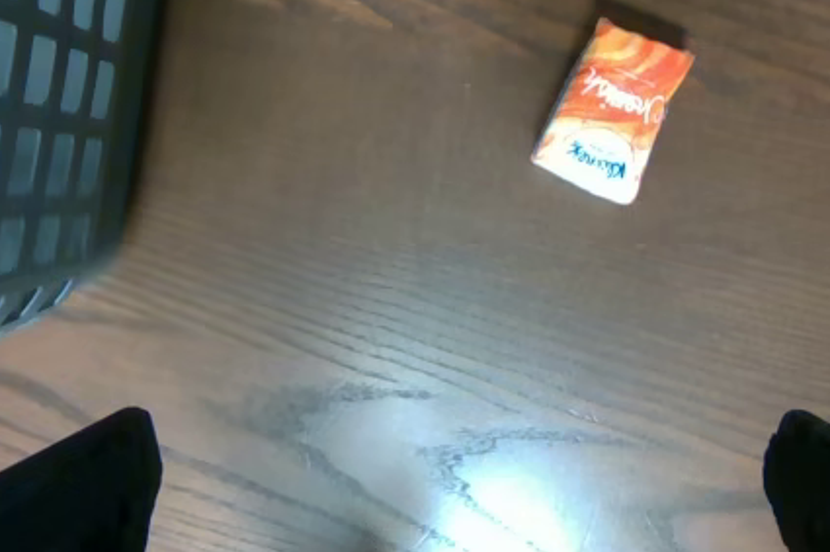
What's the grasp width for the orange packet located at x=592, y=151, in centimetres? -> 4.5 centimetres
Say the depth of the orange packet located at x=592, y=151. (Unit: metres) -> 0.289 metres
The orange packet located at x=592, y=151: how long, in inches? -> 2.8 inches
